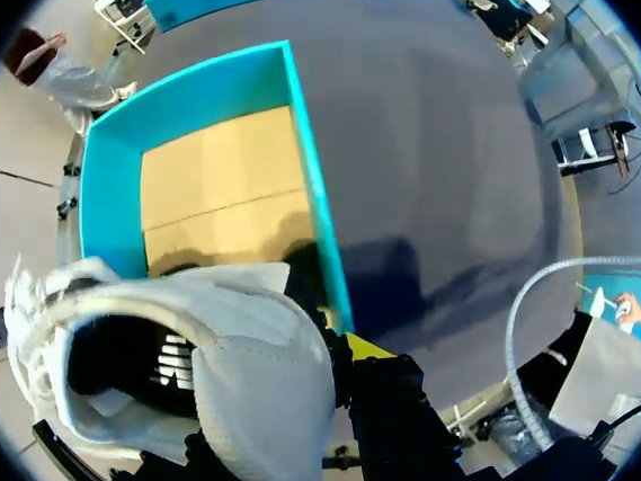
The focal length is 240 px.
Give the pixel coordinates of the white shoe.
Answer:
(248, 352)

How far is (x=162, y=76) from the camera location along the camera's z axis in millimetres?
332

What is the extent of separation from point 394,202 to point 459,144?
177mm

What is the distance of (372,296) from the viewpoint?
0.330m

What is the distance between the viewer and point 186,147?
0.323 metres

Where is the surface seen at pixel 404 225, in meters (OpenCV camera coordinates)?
(0.124, -0.022, 0.336)

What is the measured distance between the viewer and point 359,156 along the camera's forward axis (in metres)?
0.337

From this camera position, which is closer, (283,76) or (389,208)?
(283,76)

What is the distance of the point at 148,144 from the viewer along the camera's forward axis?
0.993ft

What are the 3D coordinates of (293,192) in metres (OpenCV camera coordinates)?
(-0.038, -0.067, 0.326)

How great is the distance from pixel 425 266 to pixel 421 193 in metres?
0.112

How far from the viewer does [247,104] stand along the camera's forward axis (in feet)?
0.984

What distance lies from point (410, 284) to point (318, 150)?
9.50 inches

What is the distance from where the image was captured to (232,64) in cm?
20.9

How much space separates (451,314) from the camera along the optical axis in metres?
0.334

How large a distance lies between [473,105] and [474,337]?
0.451m

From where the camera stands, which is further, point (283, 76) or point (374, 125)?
point (374, 125)
